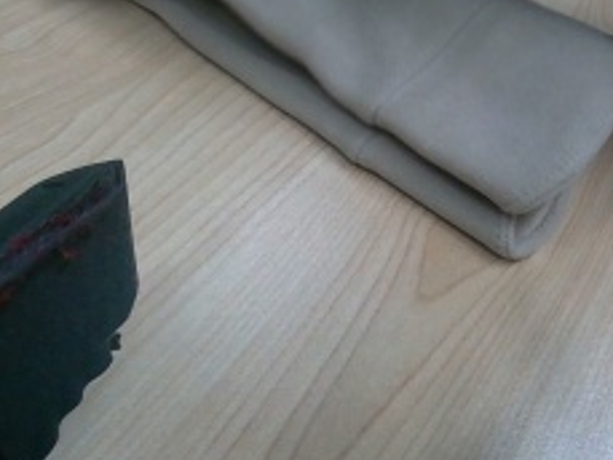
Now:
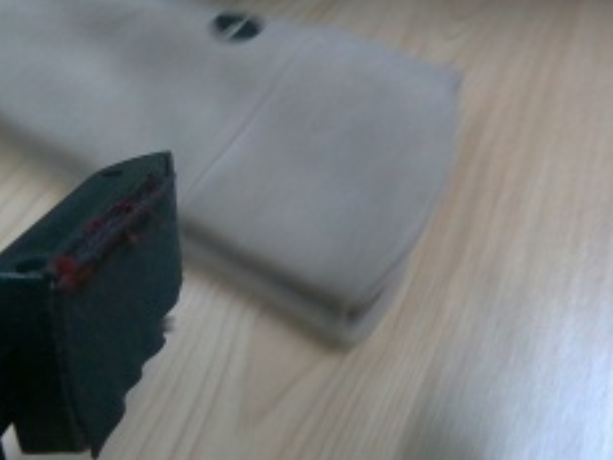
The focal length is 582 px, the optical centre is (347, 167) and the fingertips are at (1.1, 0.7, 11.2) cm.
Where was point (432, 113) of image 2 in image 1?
[607, 66]
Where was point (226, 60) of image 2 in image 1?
out of view
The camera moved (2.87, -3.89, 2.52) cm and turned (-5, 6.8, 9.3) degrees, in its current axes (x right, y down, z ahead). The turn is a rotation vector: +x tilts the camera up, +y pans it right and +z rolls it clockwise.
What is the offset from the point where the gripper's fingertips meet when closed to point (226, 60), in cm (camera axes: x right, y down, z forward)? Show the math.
Match in image 1: out of view, so can't triangulate
Estimated depth ≈ 18.9 cm
Right of the camera = (x - centre x) × depth / focal length = (226 - 347) × 18.9 / 582 = -3.9 cm
Down from the camera = (y - centre y) × depth / focal length = (60 - 167) × 18.9 / 582 = -3.5 cm
From the fingertips = (right, down, depth) - fingertips = (-3.9, -3.5, 18.9) - (1.1, 0.7, 11.2) = (-5.0, -4.2, 7.7) cm
Between the fingers? no
